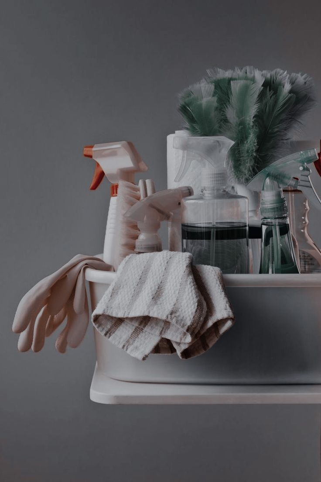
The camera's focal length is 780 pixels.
I'm wondering how far the rolled paper towel near <172, 184> is from the pump dispenser near <213, 208>.
1. 0.43 meters 2. 0.21 meters
2.
Of the two, the folded towel near <164, 306> and the feather duster near <249, 112>, which one is farther back?
1. the feather duster 2. the folded towel
1.
Out of the pump dispenser near <213, 208> and the rolled paper towel near <172, 184>, which is closer in?
1. the rolled paper towel 2. the pump dispenser
2.
Which would the camera see as farther away: the point at <285, 112> or the point at <312, 298>?
1. the point at <312, 298> 2. the point at <285, 112>
2.
Give the depth of the point at <204, 366> relative to the camera.
1. 1.12 meters 2. 1.75 meters
1.
How far is the folded towel near <164, 306> from the feather duster near <249, 112>?
1. 0.61 meters 2. 0.37 meters
2.
How far is the point at <124, 229> from where the picture was taken?
1. 2.55 meters 2. 10.33 meters 3. 5.14 meters 4. 1.27 meters
4.
